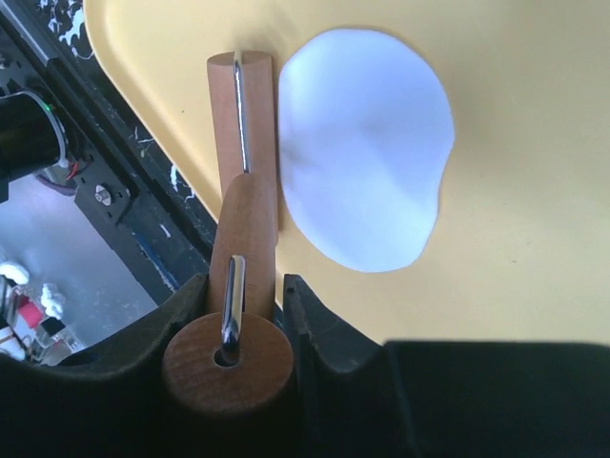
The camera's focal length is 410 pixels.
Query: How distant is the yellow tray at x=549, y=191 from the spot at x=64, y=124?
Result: around 33.9 cm
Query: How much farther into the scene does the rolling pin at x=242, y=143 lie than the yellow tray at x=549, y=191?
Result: around 3.8 cm
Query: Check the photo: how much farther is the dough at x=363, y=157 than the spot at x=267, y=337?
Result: around 10.6 cm
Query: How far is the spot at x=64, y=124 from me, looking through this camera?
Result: around 32.4 cm
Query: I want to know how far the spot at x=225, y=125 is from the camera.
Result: around 19.9 cm
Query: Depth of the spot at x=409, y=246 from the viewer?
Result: around 20.5 cm
